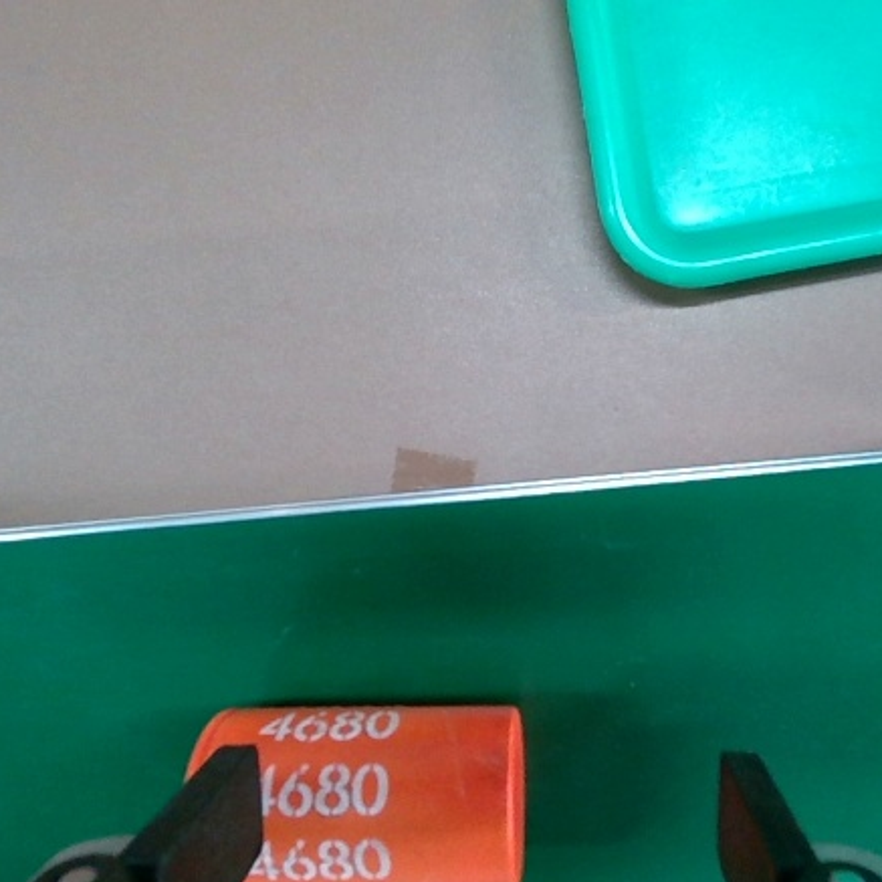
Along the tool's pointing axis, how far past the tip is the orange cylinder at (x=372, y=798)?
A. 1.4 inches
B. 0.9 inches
B.
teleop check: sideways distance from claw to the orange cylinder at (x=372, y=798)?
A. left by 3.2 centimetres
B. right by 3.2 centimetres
A.
